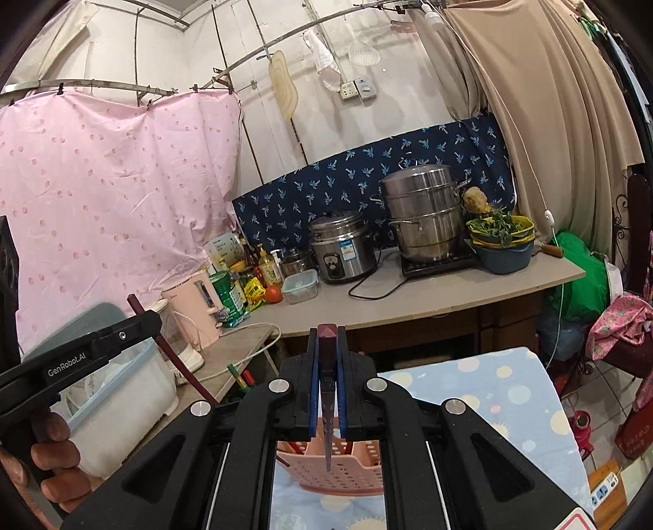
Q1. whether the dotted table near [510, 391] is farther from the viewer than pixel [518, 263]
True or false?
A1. False.

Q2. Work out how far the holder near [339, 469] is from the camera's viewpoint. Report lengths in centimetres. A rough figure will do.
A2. Measured from the camera, the holder near [339, 469] is 25 centimetres away.

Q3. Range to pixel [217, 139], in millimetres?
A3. From the lens, pixel [217, 139] is about 1121 millimetres away.

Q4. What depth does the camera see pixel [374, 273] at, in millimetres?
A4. The range from the camera to pixel [374, 273] is 1035 millimetres.

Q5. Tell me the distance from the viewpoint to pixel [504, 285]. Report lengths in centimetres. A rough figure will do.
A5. Pixel [504, 285] has a depth from the camera of 62 centimetres.

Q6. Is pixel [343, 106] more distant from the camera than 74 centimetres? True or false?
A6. True.

